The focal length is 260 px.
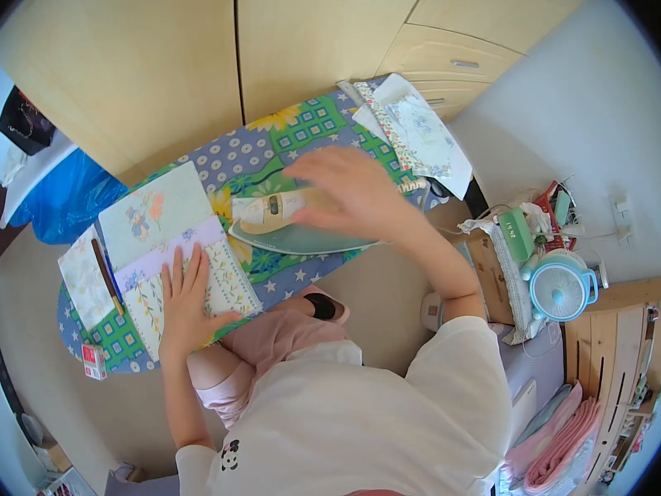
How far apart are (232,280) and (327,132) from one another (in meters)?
0.301

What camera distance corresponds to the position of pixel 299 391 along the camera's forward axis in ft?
0.985

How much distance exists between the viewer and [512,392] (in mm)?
547

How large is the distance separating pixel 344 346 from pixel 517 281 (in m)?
0.565

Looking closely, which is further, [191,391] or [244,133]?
[244,133]

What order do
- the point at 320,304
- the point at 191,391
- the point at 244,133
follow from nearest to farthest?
the point at 191,391 → the point at 244,133 → the point at 320,304

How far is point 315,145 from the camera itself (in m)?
0.420

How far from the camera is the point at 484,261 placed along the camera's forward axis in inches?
30.59

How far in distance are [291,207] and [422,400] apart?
256mm

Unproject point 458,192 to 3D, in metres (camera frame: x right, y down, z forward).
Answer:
(0.257, -0.112, 0.456)

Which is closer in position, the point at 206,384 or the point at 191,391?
the point at 191,391

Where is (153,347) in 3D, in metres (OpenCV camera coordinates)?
(-0.274, 0.155, 0.302)

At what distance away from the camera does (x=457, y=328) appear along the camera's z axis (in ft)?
0.911

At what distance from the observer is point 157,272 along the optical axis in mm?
327

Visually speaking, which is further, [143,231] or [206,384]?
[206,384]

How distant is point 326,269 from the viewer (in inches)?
15.97

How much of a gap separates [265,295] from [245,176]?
7.60 inches

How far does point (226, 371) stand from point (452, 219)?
202.4 centimetres

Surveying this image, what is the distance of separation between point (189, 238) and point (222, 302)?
0.113 m

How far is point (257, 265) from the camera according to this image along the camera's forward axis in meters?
0.377

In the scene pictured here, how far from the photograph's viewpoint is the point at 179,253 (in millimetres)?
336

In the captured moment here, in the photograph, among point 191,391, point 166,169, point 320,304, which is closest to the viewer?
point 191,391

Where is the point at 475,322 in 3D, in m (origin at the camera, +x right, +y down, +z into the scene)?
(0.179, 0.090, 0.266)
